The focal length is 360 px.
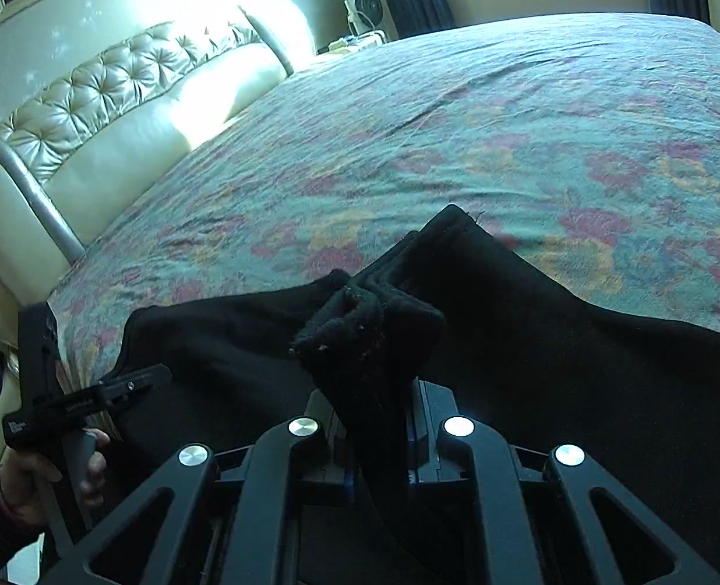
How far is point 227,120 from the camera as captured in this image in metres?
1.243

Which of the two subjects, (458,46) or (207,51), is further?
(207,51)

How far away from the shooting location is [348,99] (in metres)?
0.808

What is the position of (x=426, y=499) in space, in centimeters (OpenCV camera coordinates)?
(1.4, 4.5, 6.7)

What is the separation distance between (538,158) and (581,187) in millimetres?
80

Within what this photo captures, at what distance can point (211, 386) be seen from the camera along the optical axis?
0.901ft

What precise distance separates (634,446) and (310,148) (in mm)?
678

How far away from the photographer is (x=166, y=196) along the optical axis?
0.847m

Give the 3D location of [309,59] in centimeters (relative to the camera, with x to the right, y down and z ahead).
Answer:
(-28.0, -119.1, 155.6)

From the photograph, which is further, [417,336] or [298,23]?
[298,23]

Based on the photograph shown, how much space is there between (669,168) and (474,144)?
0.848 feet

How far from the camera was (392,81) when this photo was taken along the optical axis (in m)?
0.798

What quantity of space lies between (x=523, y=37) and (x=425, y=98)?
0.542m

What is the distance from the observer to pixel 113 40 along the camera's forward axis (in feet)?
3.075

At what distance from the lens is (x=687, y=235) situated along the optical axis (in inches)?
8.23

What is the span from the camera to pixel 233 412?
0.831 ft

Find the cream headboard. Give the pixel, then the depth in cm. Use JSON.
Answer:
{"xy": [108, 106], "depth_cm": 88.7}

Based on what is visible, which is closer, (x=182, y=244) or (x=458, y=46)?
(x=182, y=244)
